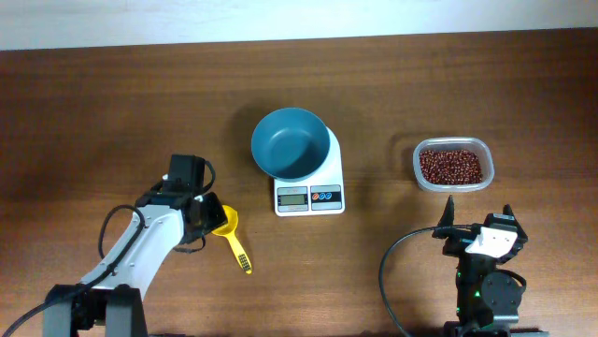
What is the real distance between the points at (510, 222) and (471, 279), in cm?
12.9
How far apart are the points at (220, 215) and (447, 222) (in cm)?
40.8
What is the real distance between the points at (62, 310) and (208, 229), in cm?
38.0
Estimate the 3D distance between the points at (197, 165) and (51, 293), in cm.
32.9
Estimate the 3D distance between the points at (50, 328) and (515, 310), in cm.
56.8
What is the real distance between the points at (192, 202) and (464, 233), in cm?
44.2
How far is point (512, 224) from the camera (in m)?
0.717
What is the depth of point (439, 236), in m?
0.737
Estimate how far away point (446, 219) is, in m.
0.720
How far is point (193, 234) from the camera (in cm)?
80.1
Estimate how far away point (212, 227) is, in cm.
80.2
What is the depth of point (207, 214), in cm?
78.4
